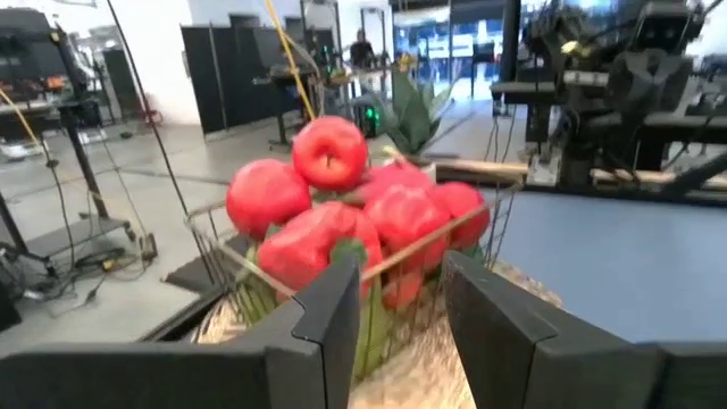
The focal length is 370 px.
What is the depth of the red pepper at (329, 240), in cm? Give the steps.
Physical size ≈ 7.9 cm
Edge pixels: (259, 264), (372, 227)
Size in pixels = √((372 − 259)² + (264 − 227)²) = 119 px
Depth = focal length × physical size ÷ size in pixels = 370 × 7.9 ÷ 119 = 24.6 cm
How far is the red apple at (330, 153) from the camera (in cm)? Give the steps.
Physical size ≈ 7.6 cm
Edge pixels: (292, 153), (367, 153)
Size in pixels = 367 − 292 = 75 px
Depth = focal length × physical size ÷ size in pixels = 370 × 7.6 ÷ 75 = 37.5 cm
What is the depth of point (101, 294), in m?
1.960
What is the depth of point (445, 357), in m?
0.325
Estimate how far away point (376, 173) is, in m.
0.414
